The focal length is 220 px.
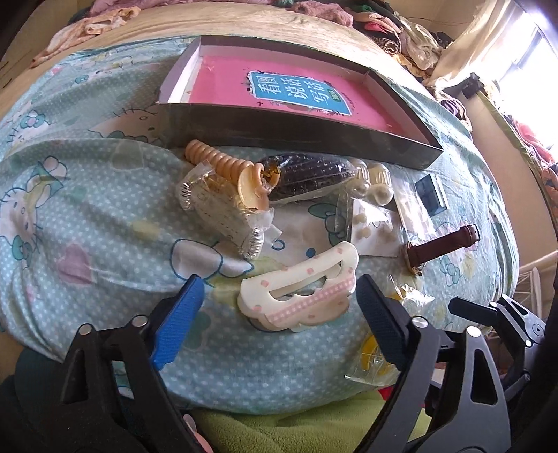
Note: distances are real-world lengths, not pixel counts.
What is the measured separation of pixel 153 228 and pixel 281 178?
0.09m

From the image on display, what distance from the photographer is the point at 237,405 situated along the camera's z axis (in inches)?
3.74

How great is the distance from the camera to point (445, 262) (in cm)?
17.9

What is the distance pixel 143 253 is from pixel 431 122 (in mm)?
539

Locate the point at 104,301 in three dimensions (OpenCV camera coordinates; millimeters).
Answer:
(-109, 50, 95)

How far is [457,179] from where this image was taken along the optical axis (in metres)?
0.25

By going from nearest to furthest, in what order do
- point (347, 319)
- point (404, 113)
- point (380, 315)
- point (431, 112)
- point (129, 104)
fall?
point (380, 315), point (347, 319), point (129, 104), point (404, 113), point (431, 112)

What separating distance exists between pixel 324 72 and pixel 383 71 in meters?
0.37

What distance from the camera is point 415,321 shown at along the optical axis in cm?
6.7

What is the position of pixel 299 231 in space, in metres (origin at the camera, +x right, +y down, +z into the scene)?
(0.015, 0.007, 0.149)

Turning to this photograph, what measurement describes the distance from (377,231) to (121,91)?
1.018 feet

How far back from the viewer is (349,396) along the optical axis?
11.8cm

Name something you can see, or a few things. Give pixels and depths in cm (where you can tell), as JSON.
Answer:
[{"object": "tan spiral hair tie", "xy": [223, 164]}, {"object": "silver packet", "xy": [223, 209], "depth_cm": 12.2}, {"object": "dark beaded bag", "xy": [307, 174], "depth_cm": 14.2}, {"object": "dark shallow box", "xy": [314, 134], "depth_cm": 16.0}]

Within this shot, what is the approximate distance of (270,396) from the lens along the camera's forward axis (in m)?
0.10

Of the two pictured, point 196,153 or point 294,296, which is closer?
point 294,296

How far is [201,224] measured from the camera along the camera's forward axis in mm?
129

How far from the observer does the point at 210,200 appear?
123mm

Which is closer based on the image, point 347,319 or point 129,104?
point 347,319
